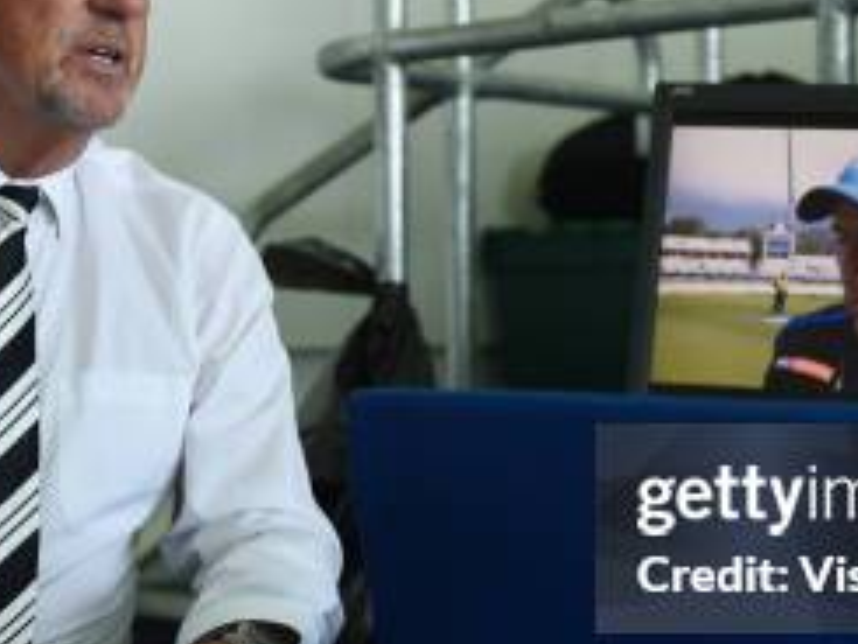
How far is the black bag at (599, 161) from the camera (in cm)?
355.1
